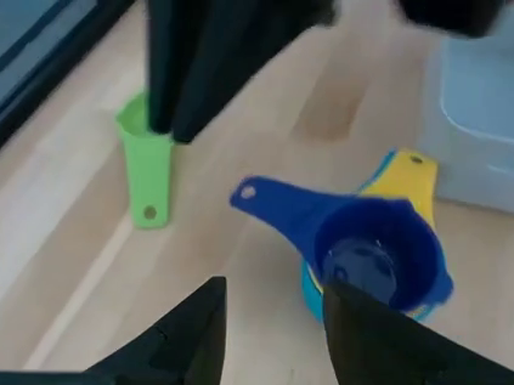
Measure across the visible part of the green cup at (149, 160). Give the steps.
True size ≈ 3.8 cm
Opposite edges: (125, 164), (171, 157)
Size in the image = √((171 - 125)² + (164 - 157)²) = 47 px
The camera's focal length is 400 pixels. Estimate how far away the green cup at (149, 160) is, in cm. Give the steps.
Distance from the camera = focal length × true size / size in the image = 400 × 3.8 / 47 = 32.3 cm
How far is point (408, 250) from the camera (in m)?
0.239
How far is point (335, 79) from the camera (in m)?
0.388
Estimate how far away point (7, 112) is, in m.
0.364
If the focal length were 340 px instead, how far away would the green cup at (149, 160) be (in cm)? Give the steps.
Distance from the camera = focal length × true size / size in the image = 340 × 3.8 / 47 = 27.5 cm
